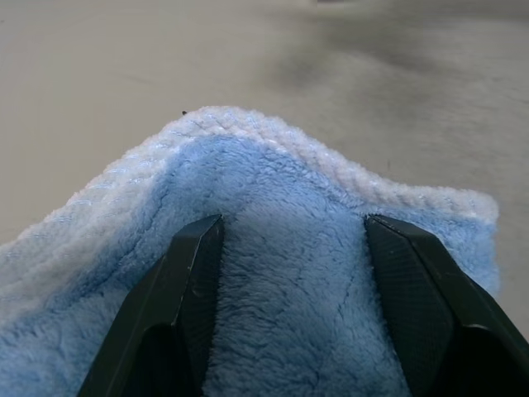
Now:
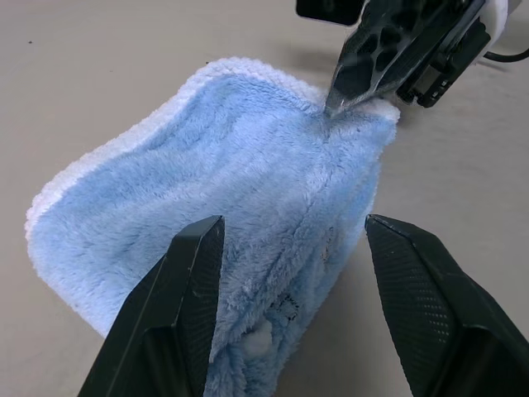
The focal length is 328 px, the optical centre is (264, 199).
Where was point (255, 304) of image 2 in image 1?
moved
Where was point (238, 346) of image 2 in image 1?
moved
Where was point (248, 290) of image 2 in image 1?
moved
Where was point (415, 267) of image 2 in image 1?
on the gripper
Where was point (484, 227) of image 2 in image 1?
out of view
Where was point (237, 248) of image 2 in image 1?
moved
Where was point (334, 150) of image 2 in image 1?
moved
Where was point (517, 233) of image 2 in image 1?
out of view
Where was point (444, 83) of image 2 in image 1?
moved
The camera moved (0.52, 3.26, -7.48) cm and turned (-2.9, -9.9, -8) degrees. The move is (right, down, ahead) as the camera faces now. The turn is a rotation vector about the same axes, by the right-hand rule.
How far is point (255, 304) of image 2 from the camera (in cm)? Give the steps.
Match in image 1: it moved, so can't triangulate
Estimated depth ≈ 10.7 cm
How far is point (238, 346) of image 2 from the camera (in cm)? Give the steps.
Match in image 1: it moved, so can't triangulate
Estimated depth ≈ 10.2 cm
